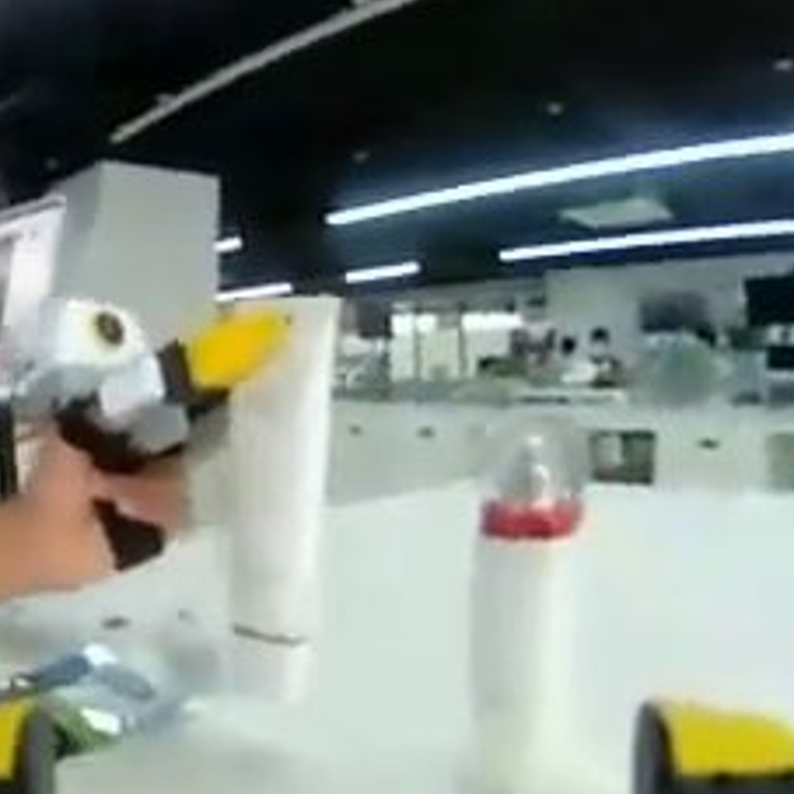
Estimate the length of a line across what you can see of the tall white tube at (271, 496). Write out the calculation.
Real size ≈ 4.3 cm
Opposite edges: (226, 493), (324, 500)
Size in pixels = √((324 - 226)² + (500 - 493)²) = 98 px
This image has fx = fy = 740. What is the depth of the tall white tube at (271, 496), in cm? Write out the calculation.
Distance from the camera = focal length × real size / size in pixels = 740 × 4.3 / 98 = 32.5 cm
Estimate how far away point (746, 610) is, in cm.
47.6
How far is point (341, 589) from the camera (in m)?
0.621
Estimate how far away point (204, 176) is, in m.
5.422
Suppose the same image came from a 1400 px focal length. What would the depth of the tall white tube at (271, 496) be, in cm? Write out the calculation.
Distance from the camera = focal length × real size / size in pixels = 1400 × 4.3 / 98 = 61.4 cm
